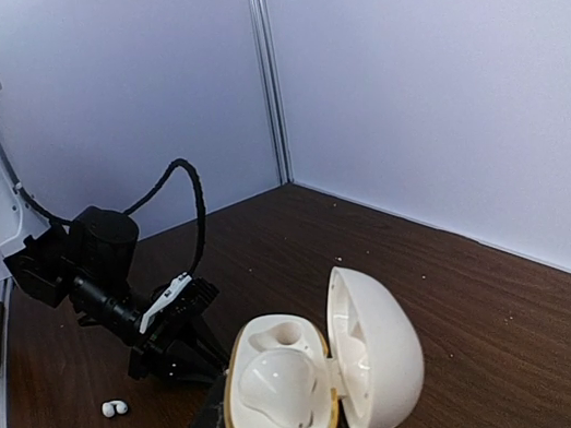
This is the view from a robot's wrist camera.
[request] How far is the spot at pixel (x=509, y=301) from me, looking through this camera? Tell me briefly.
[reply] Roughly 40.9 cm.
[request] Please report the distance between the lens and the spot at pixel (x=107, y=11). Tell me briefly.
[reply] 62.4 cm.
[request] The spot at pixel (x=2, y=70) or the spot at pixel (x=46, y=399), farther from camera? Tell me briefly.
[reply] The spot at pixel (x=2, y=70), by depth.
